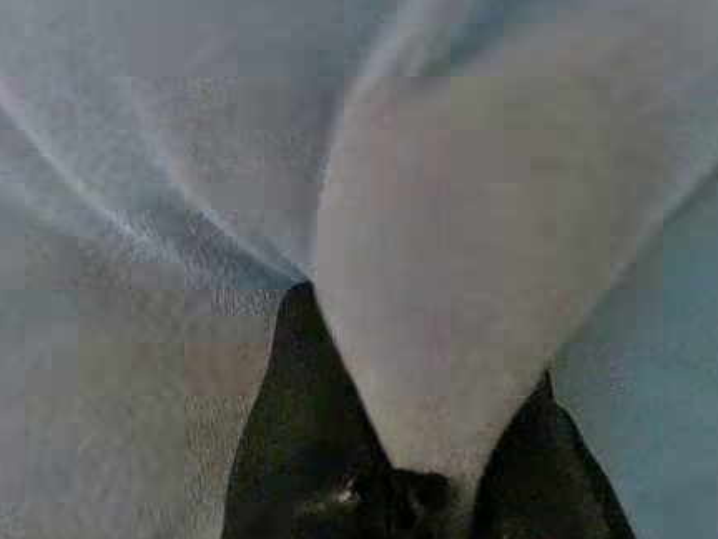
camera depth of pixel (363, 70): 7 centimeters
distance camera to pixel (391, 336): 6 centimeters
closest to lens, pixel (459, 453) or pixel (133, 303): pixel (459, 453)
